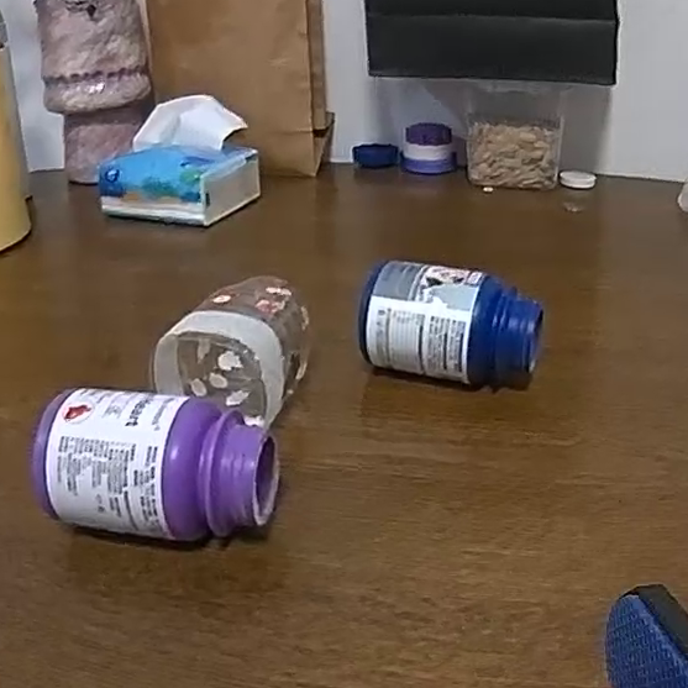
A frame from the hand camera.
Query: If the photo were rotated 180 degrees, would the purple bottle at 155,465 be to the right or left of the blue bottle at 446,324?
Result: Right.
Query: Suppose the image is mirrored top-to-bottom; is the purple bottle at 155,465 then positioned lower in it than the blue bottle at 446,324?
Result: No.
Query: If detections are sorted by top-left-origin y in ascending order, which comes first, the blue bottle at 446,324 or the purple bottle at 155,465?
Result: The blue bottle.
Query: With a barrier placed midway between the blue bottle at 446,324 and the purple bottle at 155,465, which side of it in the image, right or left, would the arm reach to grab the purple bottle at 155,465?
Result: Left.
